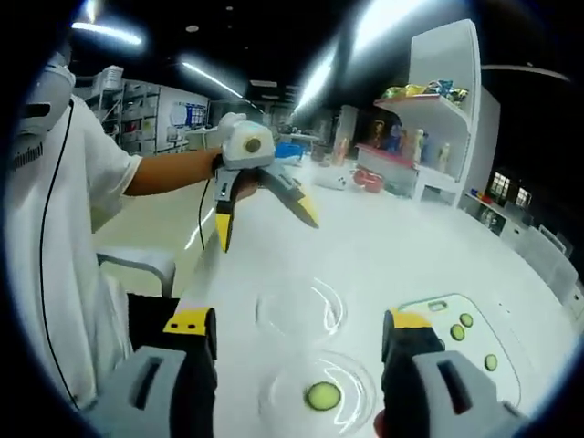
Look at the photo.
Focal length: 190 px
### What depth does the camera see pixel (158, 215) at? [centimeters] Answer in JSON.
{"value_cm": 188.9}

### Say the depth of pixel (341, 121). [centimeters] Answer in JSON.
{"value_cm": 586.0}

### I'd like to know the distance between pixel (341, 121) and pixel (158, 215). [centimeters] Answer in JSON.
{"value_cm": 602.2}

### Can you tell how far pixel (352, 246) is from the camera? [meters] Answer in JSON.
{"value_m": 0.368}

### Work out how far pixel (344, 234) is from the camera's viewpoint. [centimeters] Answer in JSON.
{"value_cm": 41.2}

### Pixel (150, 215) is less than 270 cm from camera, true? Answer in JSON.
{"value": true}

